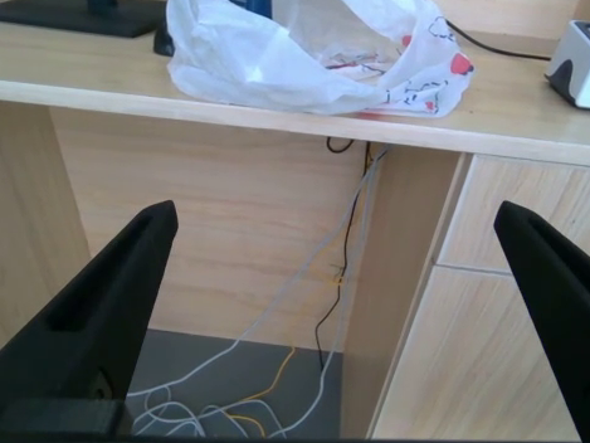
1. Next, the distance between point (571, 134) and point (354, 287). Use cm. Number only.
75.7
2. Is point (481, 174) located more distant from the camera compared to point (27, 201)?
no
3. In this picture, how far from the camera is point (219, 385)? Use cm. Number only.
115.1
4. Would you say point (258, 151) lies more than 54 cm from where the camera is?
yes
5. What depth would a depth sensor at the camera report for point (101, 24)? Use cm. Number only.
54.4
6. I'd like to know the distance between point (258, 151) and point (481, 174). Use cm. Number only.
60.9
